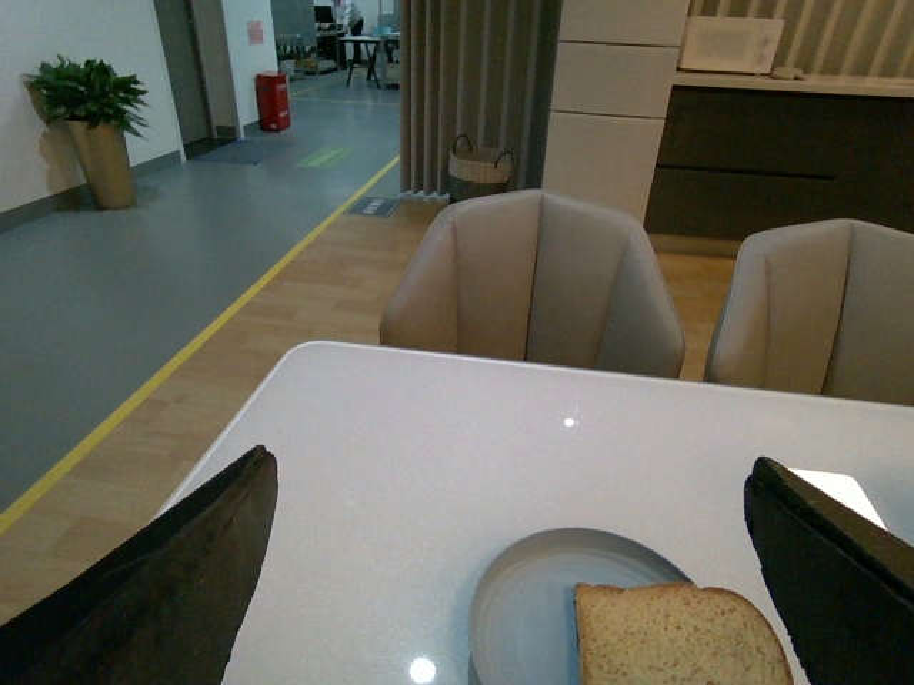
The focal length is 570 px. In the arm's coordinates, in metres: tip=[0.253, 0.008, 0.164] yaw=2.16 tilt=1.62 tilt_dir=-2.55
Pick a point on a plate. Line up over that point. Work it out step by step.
Plate: at (530, 601)
Going straight down, the gripper lands: below the picture
Offset right in the picture ≈ 0.063 m
Offset up in the picture ≈ 0.243 m
Picture right, in the arm's axes = (cos(yaw), sin(yaw)) = (cos(2.16), sin(2.16)) = (-0.556, 0.831)
Picture up, in the arm's axes = (-sin(yaw), cos(yaw)) = (-0.831, -0.556)
Move = offset right × picture right + offset up × picture up = 0.063 × (-0.556, 0.831) + 0.243 × (-0.831, -0.556) = (-0.237, -0.083) m
Goal = tip + move = (0.253, 0.008) + (-0.237, -0.083) = (0.016, -0.075) m
Length of the move = √((-0.237)² + (-0.083)²) = 0.251 m
Lined up already (within 0.02 m)? 0.251 ≥ 0.02, so no
